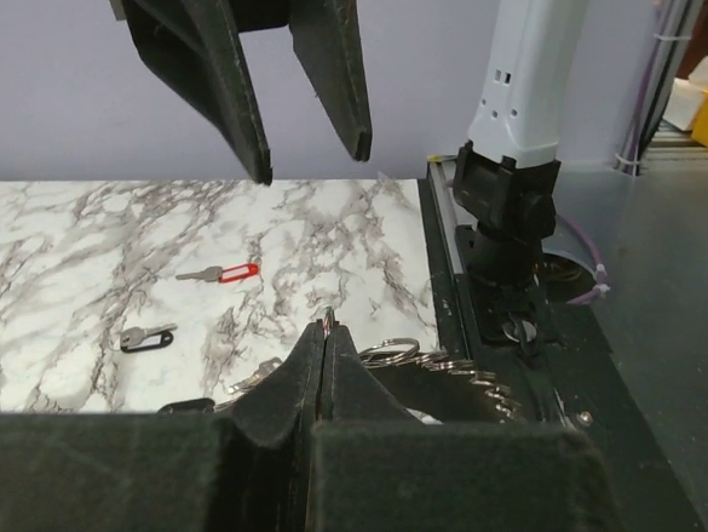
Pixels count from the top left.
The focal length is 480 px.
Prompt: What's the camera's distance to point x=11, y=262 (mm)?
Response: 560 mm.

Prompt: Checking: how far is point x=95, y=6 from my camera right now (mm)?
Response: 640 mm.

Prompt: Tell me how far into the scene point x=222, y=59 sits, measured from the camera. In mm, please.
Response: 127 mm.

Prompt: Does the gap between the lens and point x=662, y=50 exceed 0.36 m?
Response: Yes.

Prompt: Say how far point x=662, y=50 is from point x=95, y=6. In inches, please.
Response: 29.7 in.

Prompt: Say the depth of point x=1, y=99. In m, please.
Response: 0.717 m.

